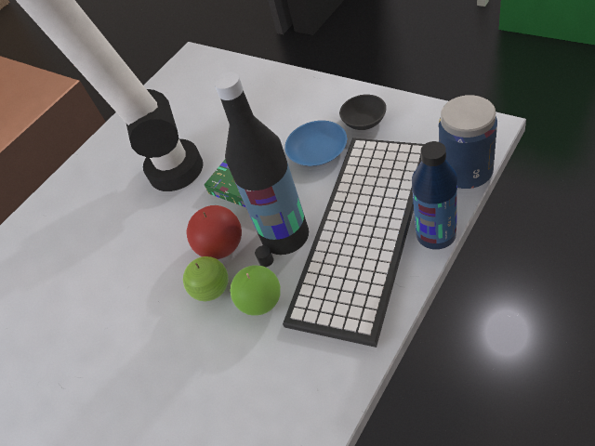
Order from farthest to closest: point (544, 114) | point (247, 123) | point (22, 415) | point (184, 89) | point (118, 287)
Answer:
point (544, 114)
point (184, 89)
point (118, 287)
point (22, 415)
point (247, 123)

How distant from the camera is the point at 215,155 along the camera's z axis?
3.385ft

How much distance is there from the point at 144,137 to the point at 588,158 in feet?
4.25

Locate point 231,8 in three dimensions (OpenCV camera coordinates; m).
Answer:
(-0.294, -0.947, 2.531)

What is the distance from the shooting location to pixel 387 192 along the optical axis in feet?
2.87

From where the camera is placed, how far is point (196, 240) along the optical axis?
836 millimetres

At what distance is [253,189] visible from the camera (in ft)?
2.45

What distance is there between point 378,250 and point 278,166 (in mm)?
194

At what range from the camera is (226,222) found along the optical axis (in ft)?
2.75

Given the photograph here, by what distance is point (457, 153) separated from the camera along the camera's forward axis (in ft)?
2.66

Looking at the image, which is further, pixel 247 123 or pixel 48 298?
pixel 48 298

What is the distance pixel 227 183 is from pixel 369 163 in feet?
0.77

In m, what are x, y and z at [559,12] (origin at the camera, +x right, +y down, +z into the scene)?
(0.860, -0.692, 1.887)

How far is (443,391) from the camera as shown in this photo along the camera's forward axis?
131.7cm

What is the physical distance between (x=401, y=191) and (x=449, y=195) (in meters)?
0.15

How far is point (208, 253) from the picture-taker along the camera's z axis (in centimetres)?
84.2

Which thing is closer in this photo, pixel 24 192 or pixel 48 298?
pixel 48 298

